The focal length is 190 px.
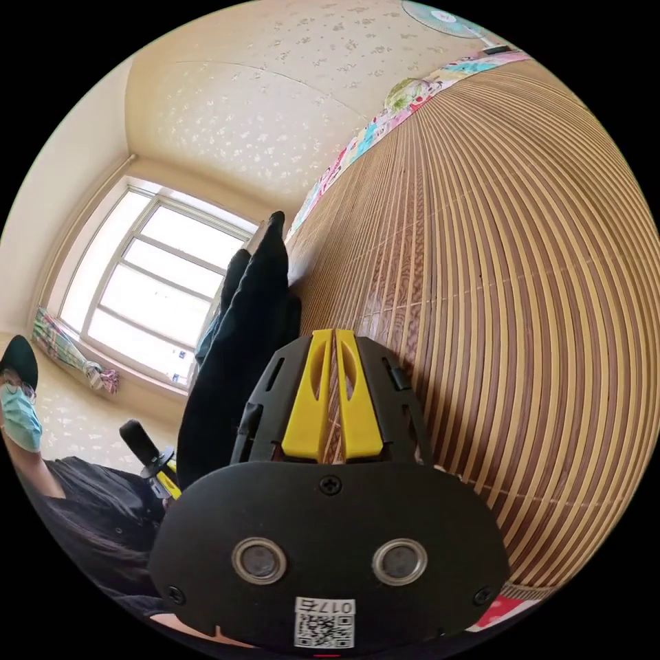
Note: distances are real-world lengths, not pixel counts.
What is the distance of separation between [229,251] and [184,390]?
1.54 metres

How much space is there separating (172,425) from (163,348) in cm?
73.9

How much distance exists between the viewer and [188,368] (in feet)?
5.04

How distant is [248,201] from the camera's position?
171.8cm

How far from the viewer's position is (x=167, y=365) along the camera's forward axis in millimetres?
1451

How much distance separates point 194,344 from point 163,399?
0.61 m

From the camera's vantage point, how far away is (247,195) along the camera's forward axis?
1.69 meters

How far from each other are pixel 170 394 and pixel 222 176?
2.25m

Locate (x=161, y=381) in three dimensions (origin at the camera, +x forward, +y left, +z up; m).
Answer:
(1.372, 1.561, -0.426)

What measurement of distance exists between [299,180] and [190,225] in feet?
4.40

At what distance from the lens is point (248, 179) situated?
4.806ft

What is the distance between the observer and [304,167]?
126.9 cm

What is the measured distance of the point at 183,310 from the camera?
63.07 inches

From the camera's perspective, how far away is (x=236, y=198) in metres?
1.66

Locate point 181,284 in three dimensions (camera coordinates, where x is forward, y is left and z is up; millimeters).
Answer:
(1607, 1502, 537)

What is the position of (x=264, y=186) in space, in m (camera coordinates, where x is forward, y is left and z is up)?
(1.543, 0.641, 1.517)

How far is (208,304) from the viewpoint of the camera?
1731 millimetres
